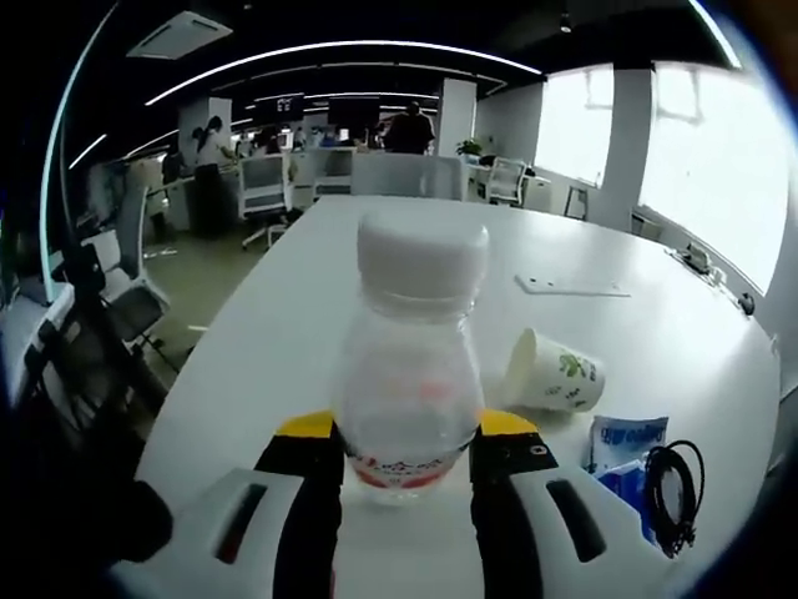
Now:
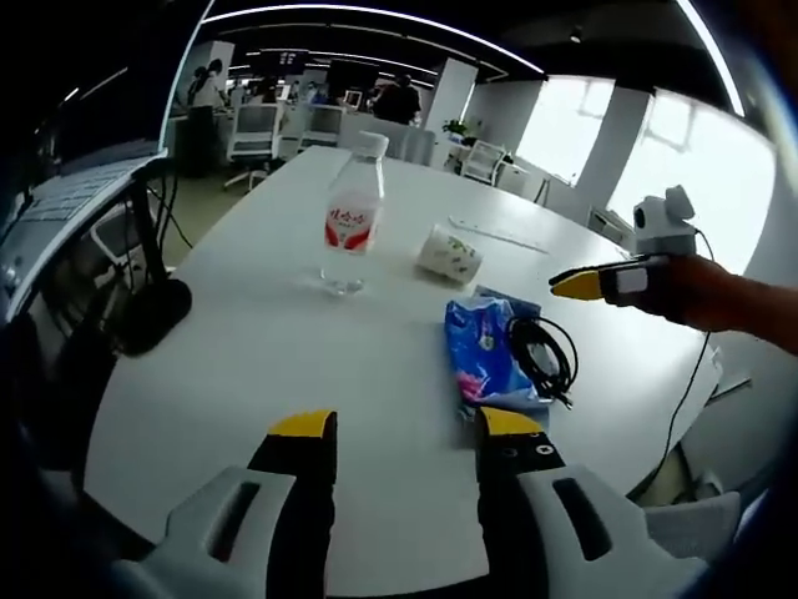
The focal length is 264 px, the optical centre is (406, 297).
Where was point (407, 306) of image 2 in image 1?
hidden
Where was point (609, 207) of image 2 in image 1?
[640, 202]
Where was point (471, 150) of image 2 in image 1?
[492, 169]
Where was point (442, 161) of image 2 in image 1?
[465, 188]
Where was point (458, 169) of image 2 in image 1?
[481, 192]
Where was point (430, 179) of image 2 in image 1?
[466, 217]
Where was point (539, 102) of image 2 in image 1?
[544, 106]
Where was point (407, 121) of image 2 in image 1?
[421, 151]
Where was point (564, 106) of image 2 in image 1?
[570, 104]
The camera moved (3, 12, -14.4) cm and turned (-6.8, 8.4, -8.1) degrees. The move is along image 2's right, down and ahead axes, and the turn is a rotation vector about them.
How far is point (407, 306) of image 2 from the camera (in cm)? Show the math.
Same point in image 1: hidden, so can't triangulate
Depth: about 30.6 cm
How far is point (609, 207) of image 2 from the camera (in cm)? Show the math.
Same point in image 1: (640, 202)
Lens distortion: too large to triangulate
Depth: about 219.8 cm
